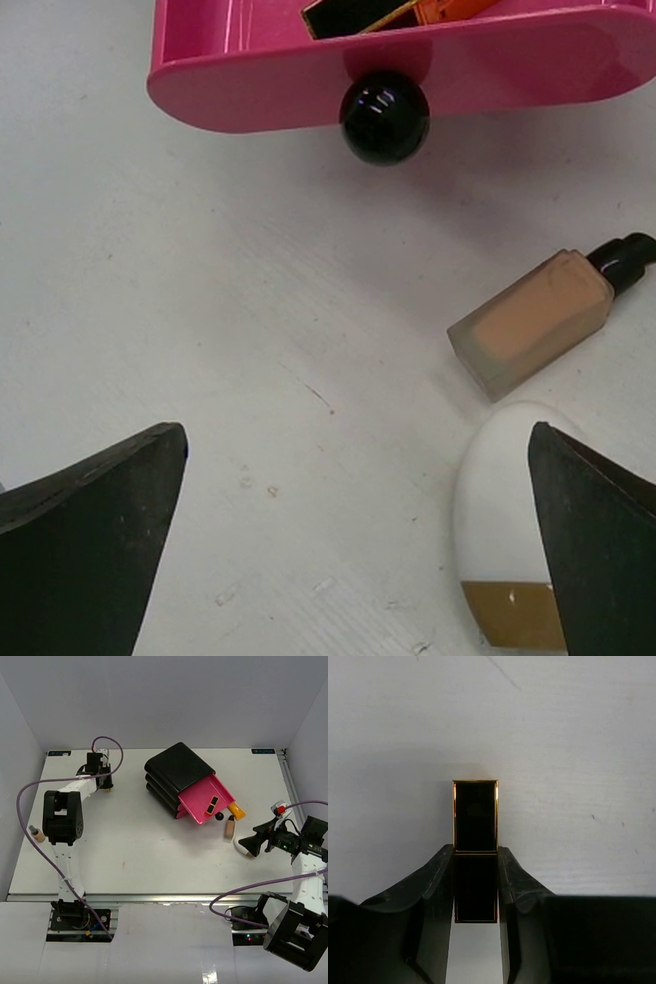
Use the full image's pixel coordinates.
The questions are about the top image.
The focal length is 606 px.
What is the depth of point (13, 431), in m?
0.347
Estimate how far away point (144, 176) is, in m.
0.388
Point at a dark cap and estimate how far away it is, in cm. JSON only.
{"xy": [625, 262], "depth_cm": 26.3}
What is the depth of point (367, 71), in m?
0.199
